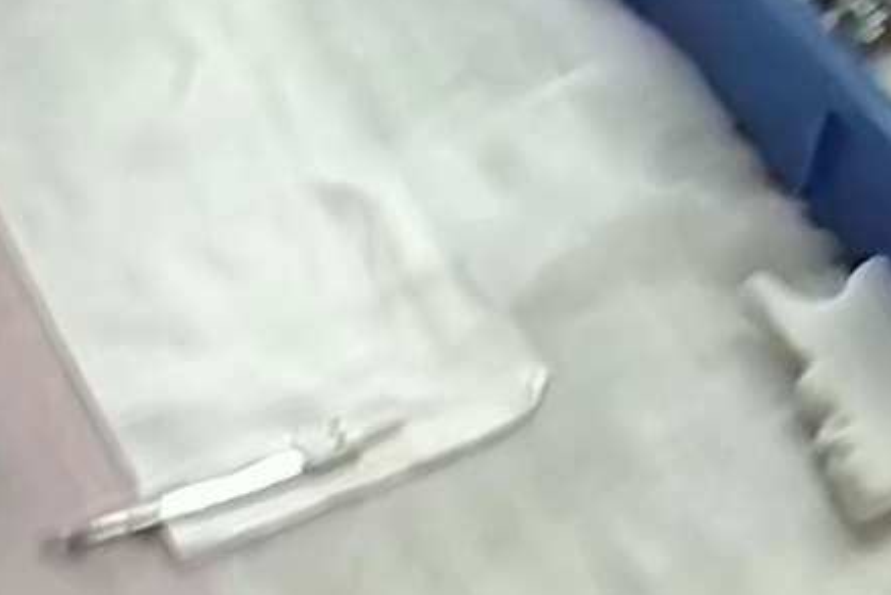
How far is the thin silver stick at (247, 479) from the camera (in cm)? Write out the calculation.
Edges: (59, 554), (401, 418)
Physical size ≈ 12.6 cm
Apparent size = √((401 − 59)² + (554 − 418)²) = 368 px
Focal length ≈ 1370 px
Depth = focal length × physical size ÷ apparent size = 1370 × 12.6 ÷ 368 = 46.9 cm
